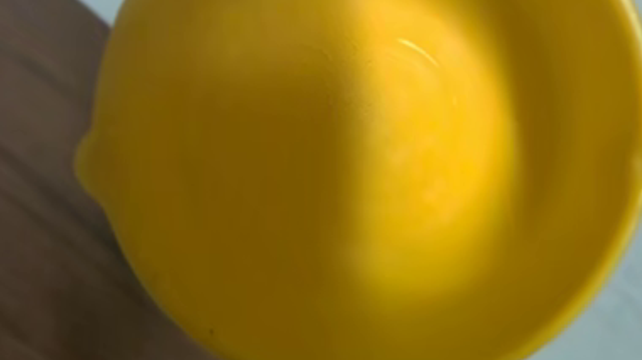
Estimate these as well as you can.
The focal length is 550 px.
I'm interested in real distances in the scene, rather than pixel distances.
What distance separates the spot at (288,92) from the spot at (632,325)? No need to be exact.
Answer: roughly 46 centimetres
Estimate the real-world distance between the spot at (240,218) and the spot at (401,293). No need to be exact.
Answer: roughly 3 centimetres
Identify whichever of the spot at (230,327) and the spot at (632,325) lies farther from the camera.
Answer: the spot at (632,325)
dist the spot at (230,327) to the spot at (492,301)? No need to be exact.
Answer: roughly 4 centimetres
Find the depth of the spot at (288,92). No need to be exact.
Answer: roughly 9 centimetres
